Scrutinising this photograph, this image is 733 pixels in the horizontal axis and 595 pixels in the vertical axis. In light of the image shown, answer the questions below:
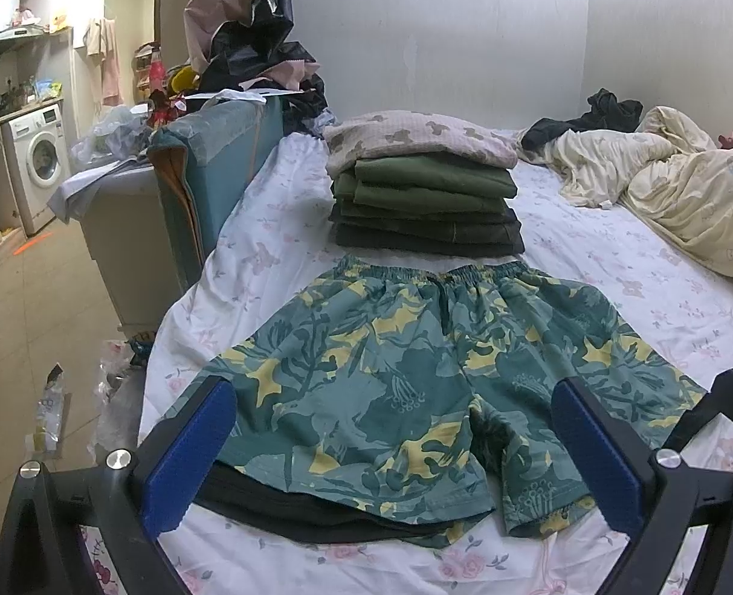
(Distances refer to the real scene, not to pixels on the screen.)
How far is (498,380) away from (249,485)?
0.26 m

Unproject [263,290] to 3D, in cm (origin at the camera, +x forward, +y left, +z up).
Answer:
(49.6, 14.0, 0.9)

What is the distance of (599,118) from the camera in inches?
44.31

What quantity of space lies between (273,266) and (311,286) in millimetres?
101

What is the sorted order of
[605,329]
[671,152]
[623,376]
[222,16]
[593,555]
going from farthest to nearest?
[222,16], [671,152], [605,329], [623,376], [593,555]

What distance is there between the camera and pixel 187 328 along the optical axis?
0.41 m

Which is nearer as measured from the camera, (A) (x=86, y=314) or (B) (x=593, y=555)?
(B) (x=593, y=555)

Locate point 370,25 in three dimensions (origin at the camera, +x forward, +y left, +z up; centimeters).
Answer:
(131.2, 0.2, 118.2)

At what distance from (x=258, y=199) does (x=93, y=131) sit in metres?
0.58

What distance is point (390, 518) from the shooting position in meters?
0.25

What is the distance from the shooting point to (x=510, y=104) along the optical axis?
1545mm

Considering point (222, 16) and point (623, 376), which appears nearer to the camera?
point (623, 376)

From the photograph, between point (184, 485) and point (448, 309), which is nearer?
point (184, 485)

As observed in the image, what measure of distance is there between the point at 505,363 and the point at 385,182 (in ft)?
1.02

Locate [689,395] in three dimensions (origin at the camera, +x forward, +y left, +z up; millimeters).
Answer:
(297, -368, -123)

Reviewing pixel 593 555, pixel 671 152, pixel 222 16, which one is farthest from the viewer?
pixel 222 16

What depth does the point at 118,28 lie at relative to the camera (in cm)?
188.3

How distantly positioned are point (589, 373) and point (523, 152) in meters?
1.06

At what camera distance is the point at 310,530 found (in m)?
0.24

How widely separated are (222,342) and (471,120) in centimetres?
162.5

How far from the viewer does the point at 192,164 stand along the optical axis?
1.527 ft

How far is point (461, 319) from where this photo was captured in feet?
1.41

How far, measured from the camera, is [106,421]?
0.73m
